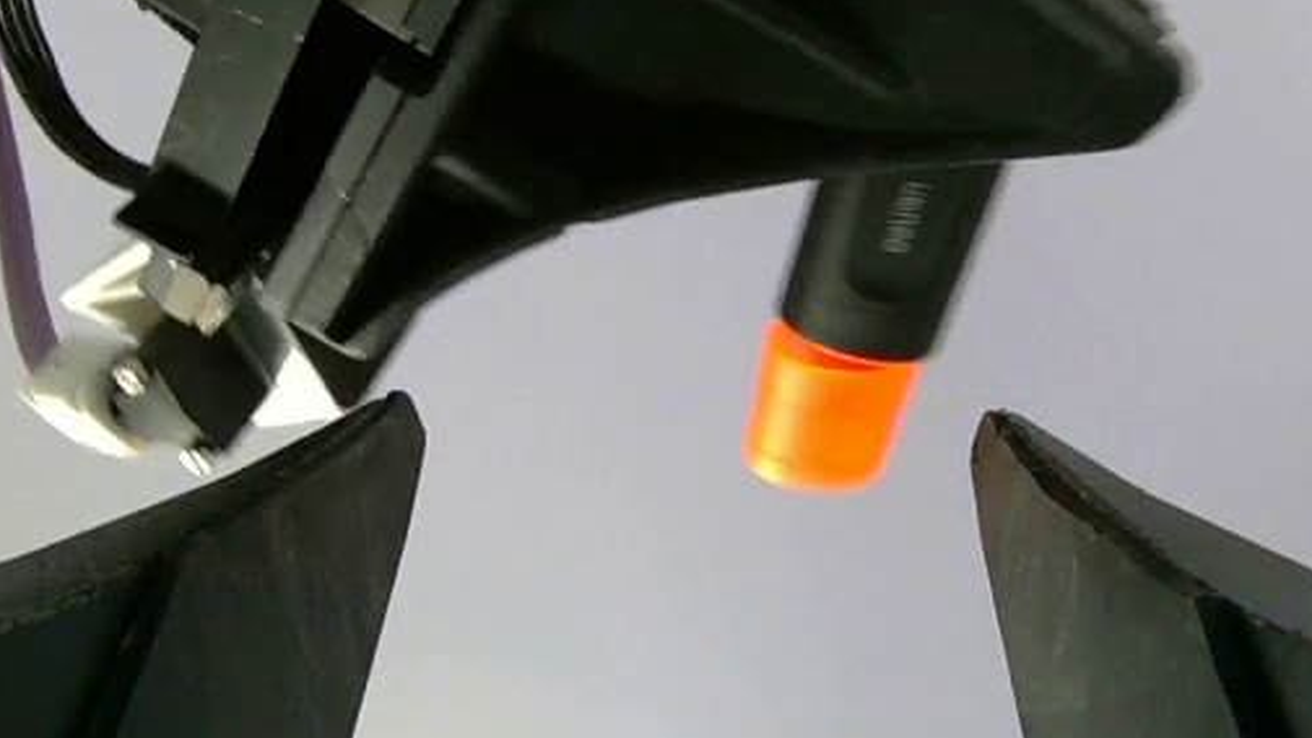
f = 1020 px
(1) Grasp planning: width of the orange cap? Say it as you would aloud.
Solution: one inch
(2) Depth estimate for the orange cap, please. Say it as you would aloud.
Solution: seven inches
